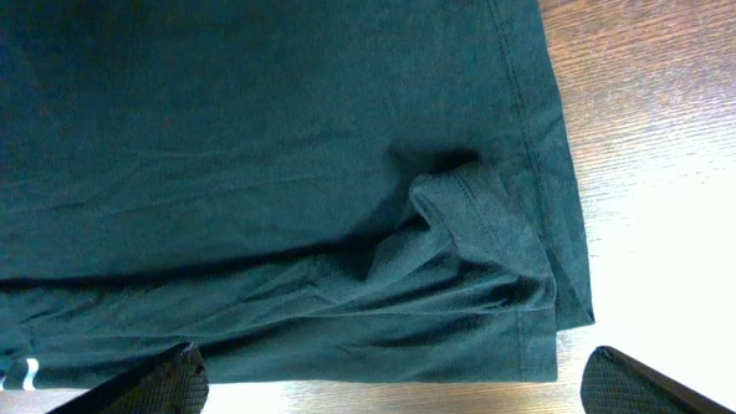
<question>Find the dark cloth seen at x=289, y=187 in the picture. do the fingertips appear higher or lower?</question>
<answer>lower</answer>
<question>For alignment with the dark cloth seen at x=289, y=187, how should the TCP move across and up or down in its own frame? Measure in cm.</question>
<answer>left 7.4 cm; down 2.6 cm</answer>
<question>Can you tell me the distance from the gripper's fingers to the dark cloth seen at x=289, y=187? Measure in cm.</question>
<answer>20.7 cm</answer>
